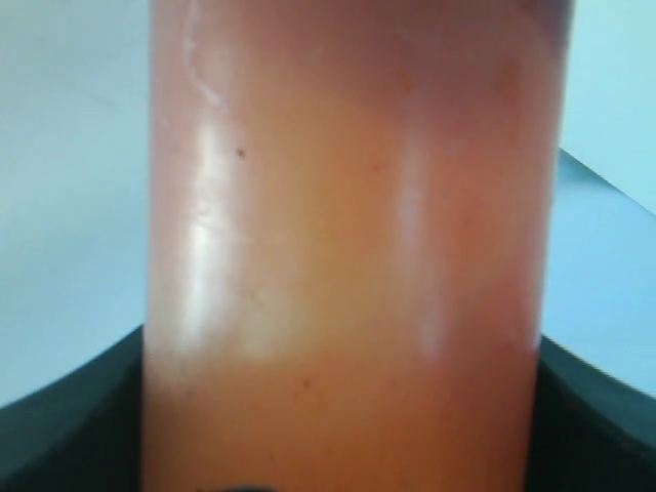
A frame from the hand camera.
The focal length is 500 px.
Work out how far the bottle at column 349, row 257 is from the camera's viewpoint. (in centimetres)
7.1 cm
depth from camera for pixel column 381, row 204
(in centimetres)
7.1 cm
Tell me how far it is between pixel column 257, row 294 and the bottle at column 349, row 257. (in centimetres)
1.4 cm
